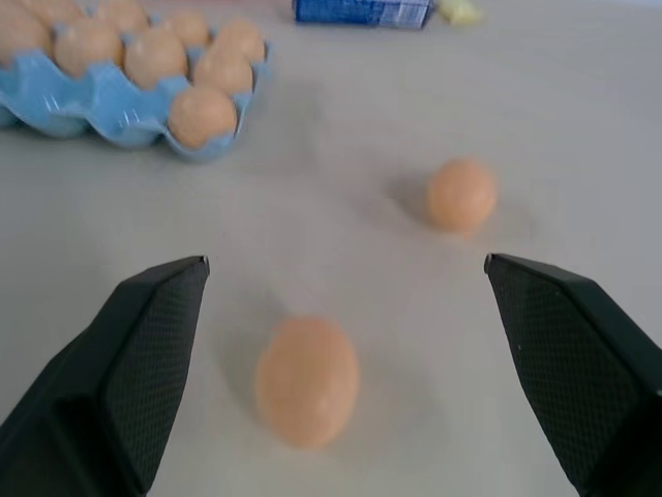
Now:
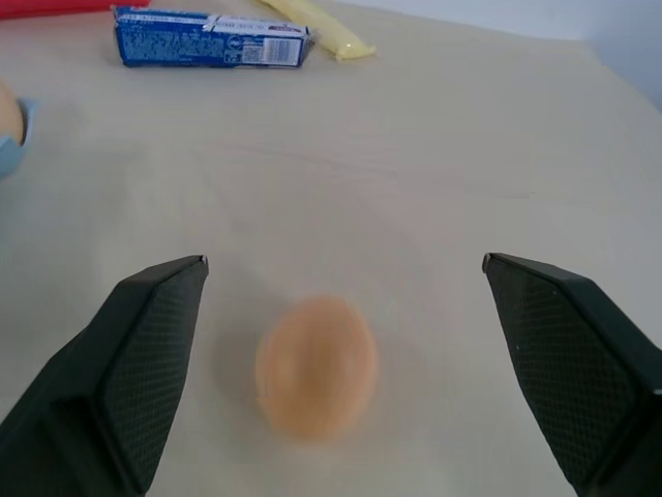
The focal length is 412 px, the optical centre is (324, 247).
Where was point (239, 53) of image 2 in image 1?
[379, 16]
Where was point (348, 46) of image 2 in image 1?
[460, 11]
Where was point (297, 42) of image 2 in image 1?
[424, 9]
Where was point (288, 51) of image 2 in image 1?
[415, 16]
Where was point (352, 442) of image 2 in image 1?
[475, 246]
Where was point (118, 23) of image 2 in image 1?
out of view
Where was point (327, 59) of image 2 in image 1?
[443, 23]
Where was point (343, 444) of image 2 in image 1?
[471, 246]
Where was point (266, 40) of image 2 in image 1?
[401, 6]
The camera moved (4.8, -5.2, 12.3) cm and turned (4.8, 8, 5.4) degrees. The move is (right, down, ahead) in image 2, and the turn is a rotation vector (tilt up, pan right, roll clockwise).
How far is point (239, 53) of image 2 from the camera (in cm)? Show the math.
Match in image 1: (379, 16)
Lens distortion: small
With the camera's turn undone = (379, 16) rotated by (-4.8, -8, -5.4) degrees = (301, 59)
Shift in x = 301 − 239 = 62 px
Pixels from centre = 301 − 324 = -23 px
Depth = (focal length × move right − pixels from centre × move ahead) / shift = (412 × 4.8 − (-23) × 12.3) / 62 = (1977.6 − (-282.9)) / 62 = 2260.5 / 62 = 36.5 cm
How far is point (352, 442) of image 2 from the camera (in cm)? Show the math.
Match in image 1: (475, 246)
Lens distortion: small
With the camera's turn undone = (475, 246) rotated by (-4.8, -8, -5.4) degrees = (414, 269)
Shift in y = 269 − 442 = -173 px
Pixels from centre = 269 − 247 = 22 px
Depth = (focal length × move down − pixels from centre × move ahead) / shift = (412 × (-5.2) − 22 × 12.3) / (-173) = (-2142.4 − 270.6) / (-173) = -2413 / (-173) = 13.9 cm
